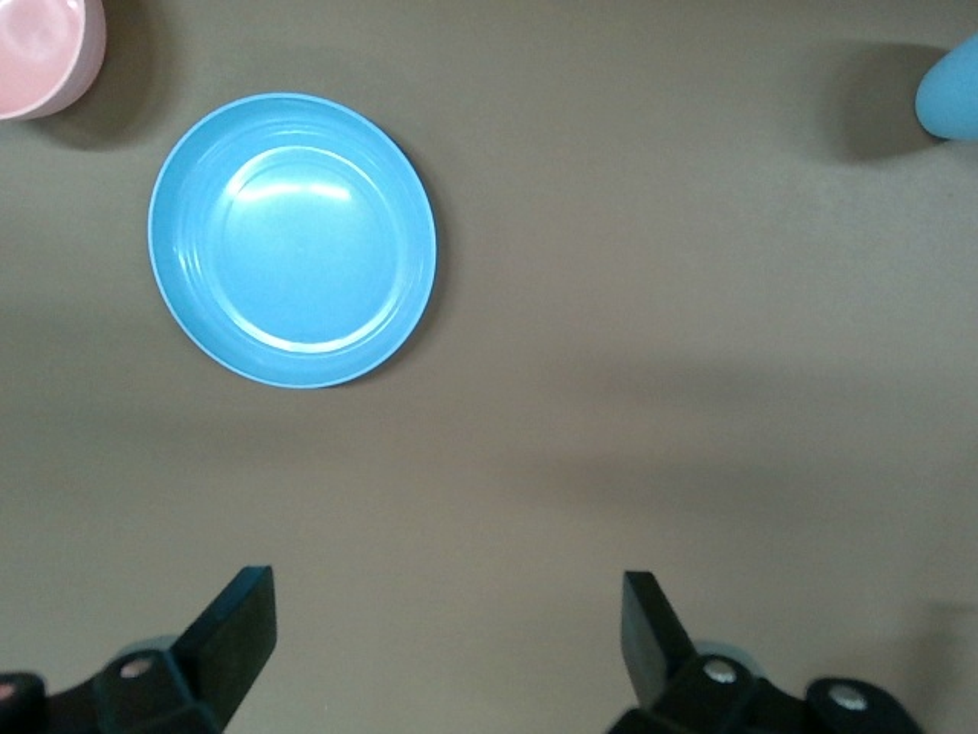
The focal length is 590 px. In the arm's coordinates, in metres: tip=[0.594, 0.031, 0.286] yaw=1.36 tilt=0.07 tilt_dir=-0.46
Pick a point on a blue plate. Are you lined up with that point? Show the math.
Blue plate: at (292, 242)
Spot straight below the gripper: (480, 379)
Error right in the image ≈ -0.133 m
Error up in the image ≈ 0.105 m
Image right, in the arm's axes = (cos(yaw), sin(yaw)) = (cos(1.36), sin(1.36)) = (0.209, 0.978)
Image up, in the arm's axes = (-sin(yaw), cos(yaw)) = (-0.978, 0.209)
Move = error right × image right + error up × image up = -0.133 × (0.209, 0.978) + 0.105 × (-0.978, 0.209) = (-0.130, -0.108) m
Goal = tip + move = (0.594, 0.031) + (-0.130, -0.108) = (0.464, -0.077) m
Length of the move = √((-0.130)² + (-0.108)²) = 0.169 m
Lined up (within 0.02 m)? 0.169 ≥ 0.02, so no
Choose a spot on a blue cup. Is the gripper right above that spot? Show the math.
Blue cup: at (951, 86)
Spot straight below the gripper: (480, 379)
Error right in the image ≈ 0.298 m
Error up in the image ≈ 0.193 m
Image right, in the arm's axes = (cos(yaw), sin(yaw)) = (cos(1.36), sin(1.36)) = (0.209, 0.978)
Image up, in the arm's axes = (-sin(yaw), cos(yaw)) = (-0.978, 0.209)
Move = error right × image right + error up × image up = 0.298 × (0.209, 0.978) + 0.193 × (-0.978, 0.209) = (-0.126, 0.332) m
Goal = tip + move = (0.594, 0.031) + (-0.126, 0.332) = (0.468, 0.363) m
Length of the move = √((-0.126)² + 0.332²) = 0.355 m
Lined up (within 0.02 m)? 0.355 ≥ 0.02, so no
